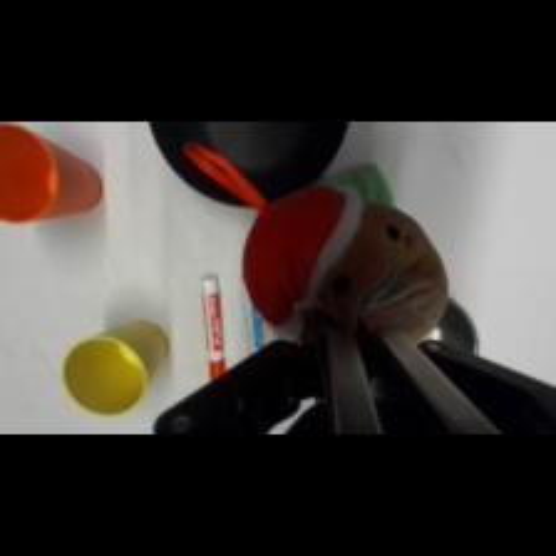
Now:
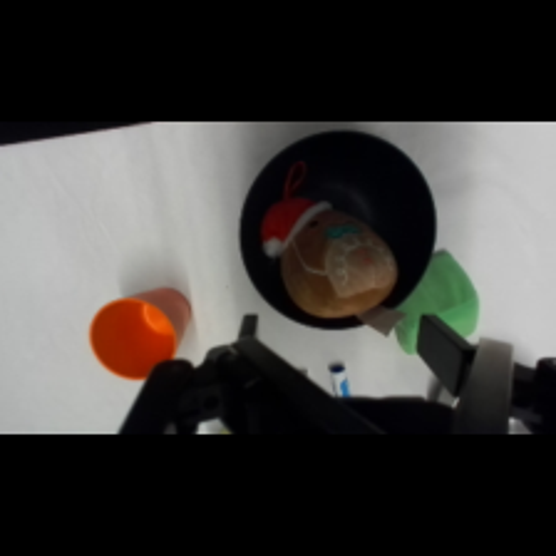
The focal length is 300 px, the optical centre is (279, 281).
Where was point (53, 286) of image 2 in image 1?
out of view
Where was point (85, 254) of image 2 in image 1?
out of view
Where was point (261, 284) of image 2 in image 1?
[167, 147]
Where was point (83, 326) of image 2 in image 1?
out of view
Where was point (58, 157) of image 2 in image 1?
out of view
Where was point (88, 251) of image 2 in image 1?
out of view
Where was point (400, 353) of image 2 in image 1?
hidden
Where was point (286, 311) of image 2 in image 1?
[188, 178]
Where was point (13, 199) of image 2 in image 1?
out of view
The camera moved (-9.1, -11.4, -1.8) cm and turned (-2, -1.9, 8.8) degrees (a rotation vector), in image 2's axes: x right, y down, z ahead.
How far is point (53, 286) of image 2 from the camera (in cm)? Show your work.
Same point in image 1: out of view, so can't triangulate
Depth ≈ 34.0 cm
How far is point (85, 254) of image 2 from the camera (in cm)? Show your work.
Same point in image 1: out of view, so can't triangulate
Depth ≈ 33.1 cm
